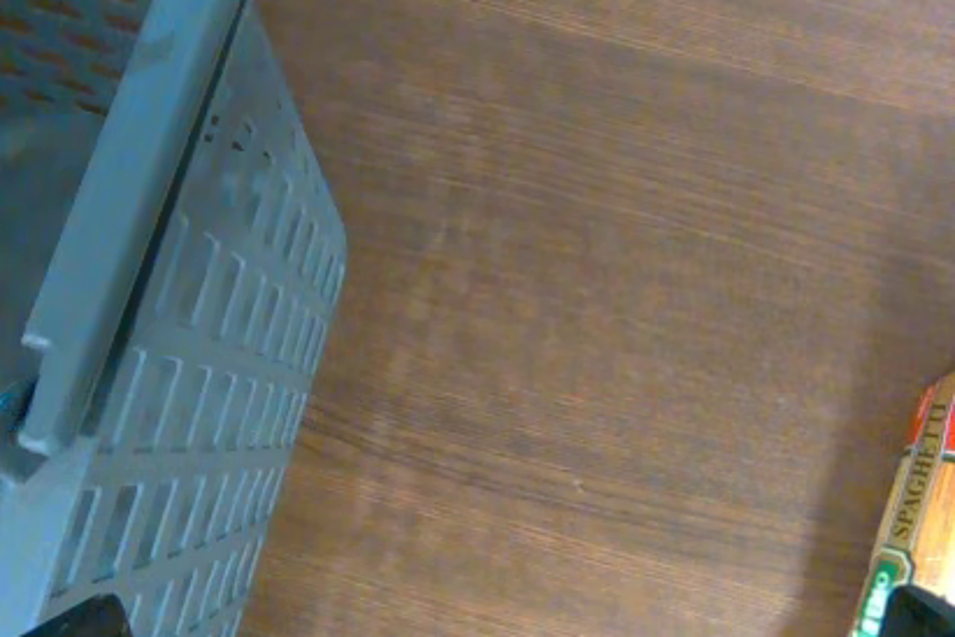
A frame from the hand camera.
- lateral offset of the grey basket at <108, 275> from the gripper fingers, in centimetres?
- Left: 7.6 centimetres
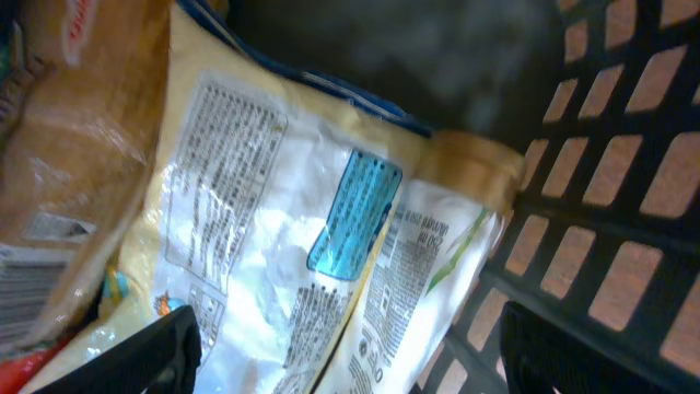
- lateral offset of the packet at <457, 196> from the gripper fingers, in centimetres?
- Right: 4.6 centimetres
